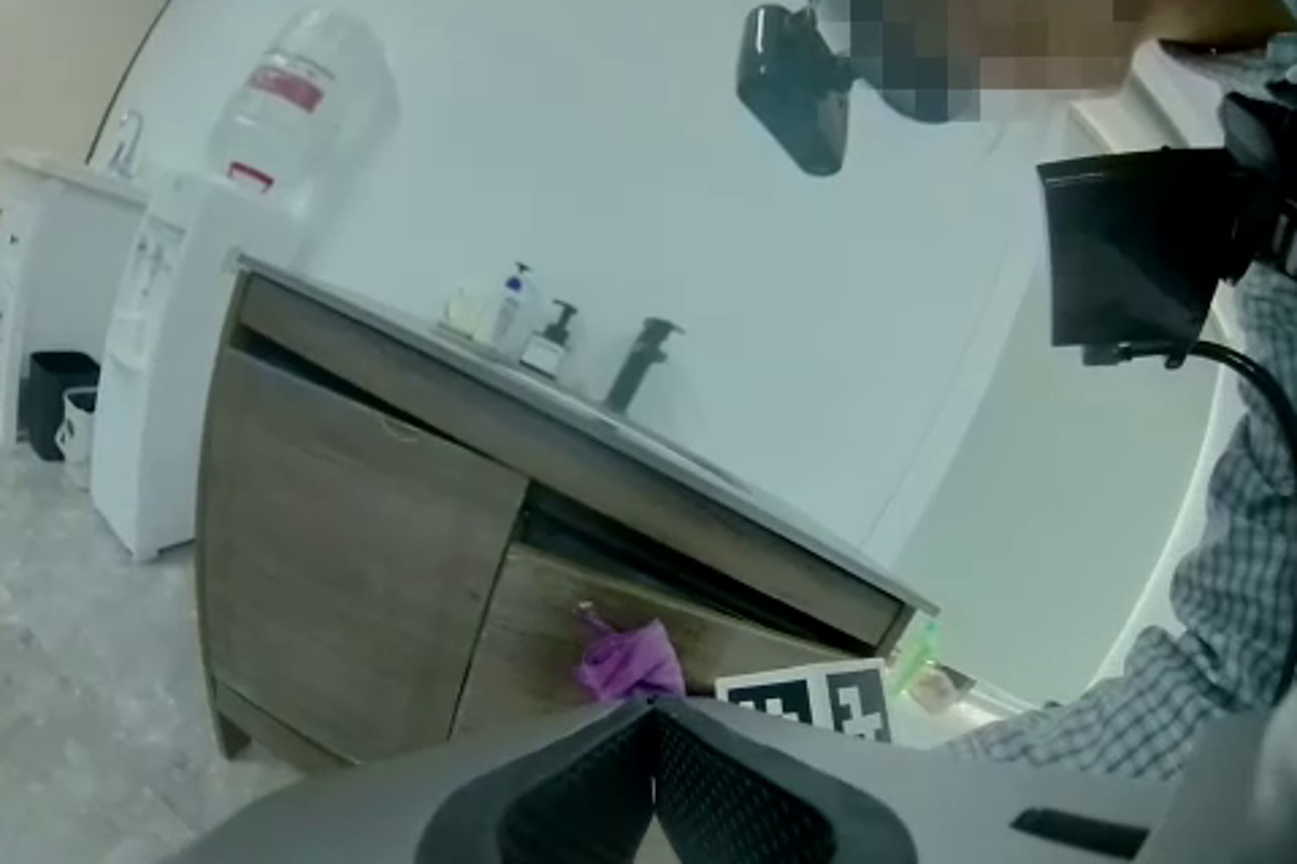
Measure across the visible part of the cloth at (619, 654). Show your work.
Physical size ~ 7.2 cm
Edges: (586, 654), (675, 654)
Apparent size = 675 - 586 = 89 px
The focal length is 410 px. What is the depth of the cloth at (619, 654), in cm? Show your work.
Depth = focal length * physical size / apparent size = 410 * 7.2 / 89 = 33.2 cm
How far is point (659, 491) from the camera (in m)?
0.335
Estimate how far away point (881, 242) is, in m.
0.702
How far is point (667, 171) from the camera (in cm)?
68.9
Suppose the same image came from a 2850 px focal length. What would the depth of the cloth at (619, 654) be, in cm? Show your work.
Depth = focal length * physical size / apparent size = 2850 * 7.2 / 89 = 230.6 cm
